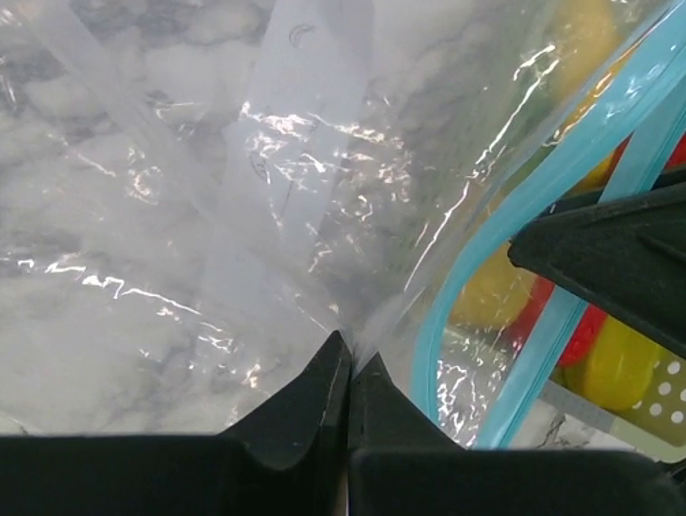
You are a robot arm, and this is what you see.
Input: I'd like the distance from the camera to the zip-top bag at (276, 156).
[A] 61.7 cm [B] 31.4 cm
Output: B
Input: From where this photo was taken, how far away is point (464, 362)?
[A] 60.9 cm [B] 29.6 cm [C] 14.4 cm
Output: B
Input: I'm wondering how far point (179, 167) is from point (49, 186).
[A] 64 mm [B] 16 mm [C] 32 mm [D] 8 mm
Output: A
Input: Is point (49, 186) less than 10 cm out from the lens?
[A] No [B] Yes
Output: A
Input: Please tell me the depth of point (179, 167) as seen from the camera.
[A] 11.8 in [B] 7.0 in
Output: A
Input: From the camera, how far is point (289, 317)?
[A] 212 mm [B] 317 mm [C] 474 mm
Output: B
